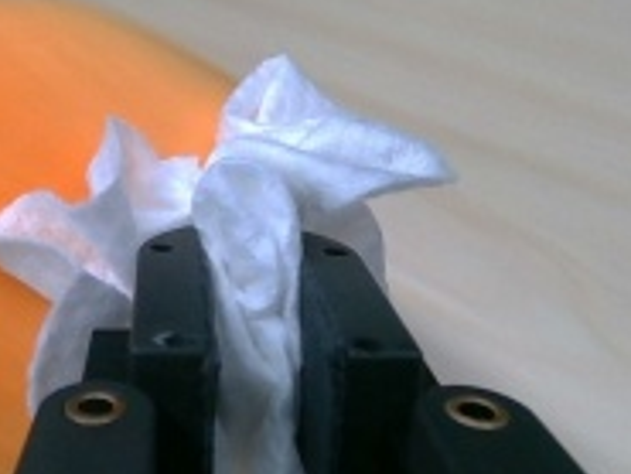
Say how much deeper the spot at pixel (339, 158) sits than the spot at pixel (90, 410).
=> ~3.4 cm
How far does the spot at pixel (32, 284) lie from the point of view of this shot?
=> ~9.4 cm
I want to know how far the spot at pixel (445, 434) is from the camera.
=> ~6.7 cm
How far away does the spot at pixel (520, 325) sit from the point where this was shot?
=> ~20.3 cm
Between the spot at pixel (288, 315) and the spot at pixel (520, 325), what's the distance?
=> ~12.8 cm
